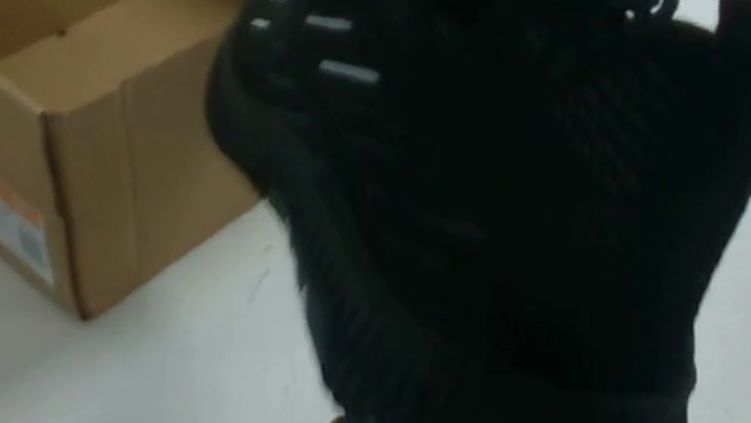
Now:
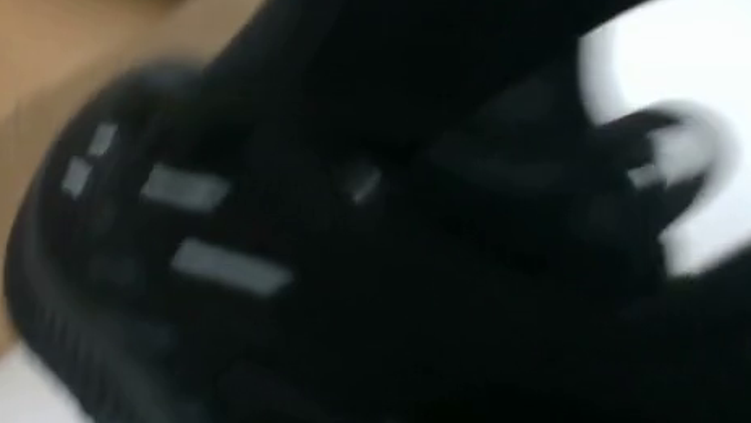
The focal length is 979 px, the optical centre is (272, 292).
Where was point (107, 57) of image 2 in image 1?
[200, 50]
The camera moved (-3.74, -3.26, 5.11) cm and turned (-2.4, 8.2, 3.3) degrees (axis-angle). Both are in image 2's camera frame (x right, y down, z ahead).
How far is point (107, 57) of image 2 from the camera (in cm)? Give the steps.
Match in image 1: (200, 50)
Lens distortion: small
Without the rotation = (200, 50) rotated by (2.4, -8.2, -3.3) degrees = (39, 9)
Shift in x = 39 - 107 = -68 px
Pixels from centre = 39 - 272 = -233 px
Depth = (focal length · move right - pixels from centre · move ahead) / shift = (979 · (-3.74) - (-233) · 5.11) / (-68) = (-3661.46 - (-1190.63)) / (-68) = -2470.83 / (-68) = 36.3 cm
